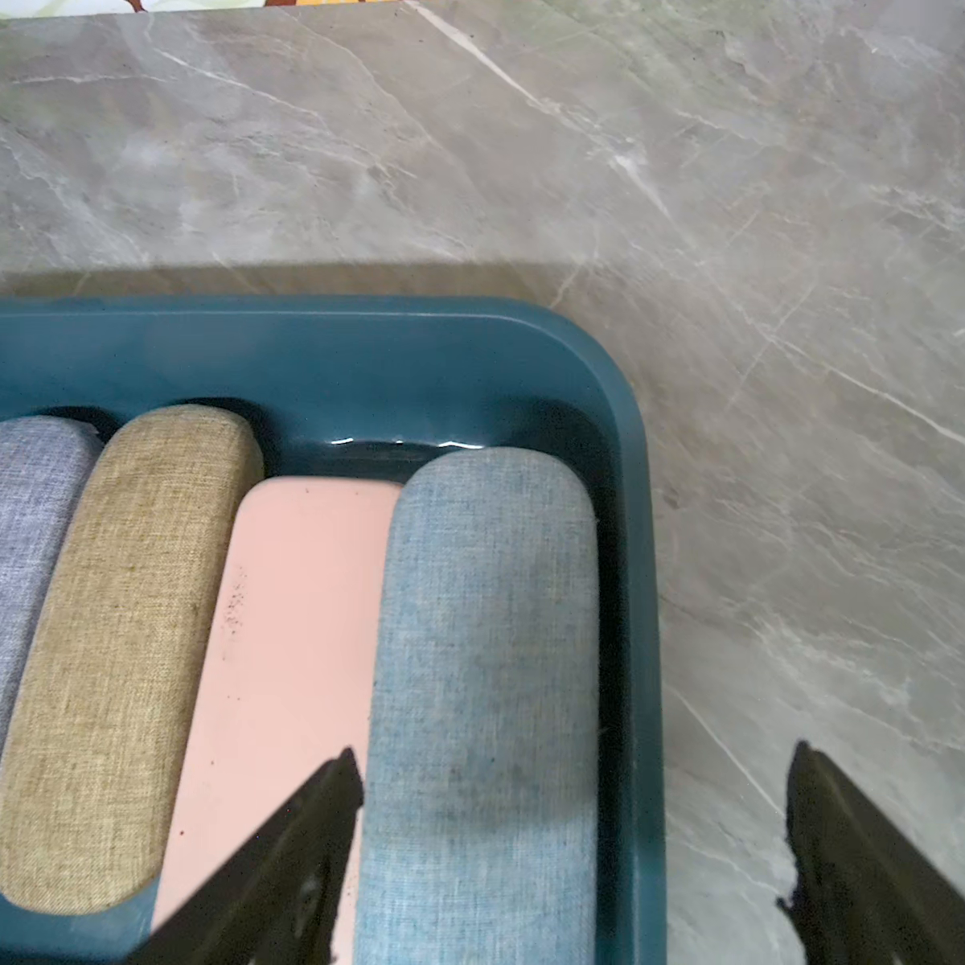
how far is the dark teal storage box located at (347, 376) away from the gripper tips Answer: approximately 15.8 cm
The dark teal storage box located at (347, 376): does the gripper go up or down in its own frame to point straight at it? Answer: up
